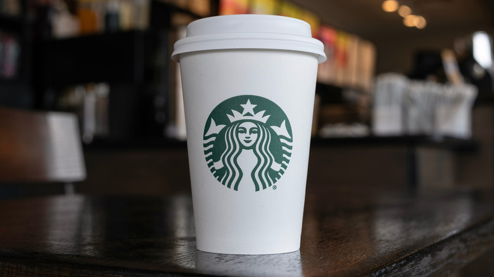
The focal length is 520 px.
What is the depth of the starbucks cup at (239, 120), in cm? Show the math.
Opposite edges: (248, 14), (248, 254)
True size ≈ 20.4 cm
Size in pixels = 254 - 14 = 240 px
Depth = focal length · true size / size in pixels = 520 · 20.4 / 240 = 44.2 cm
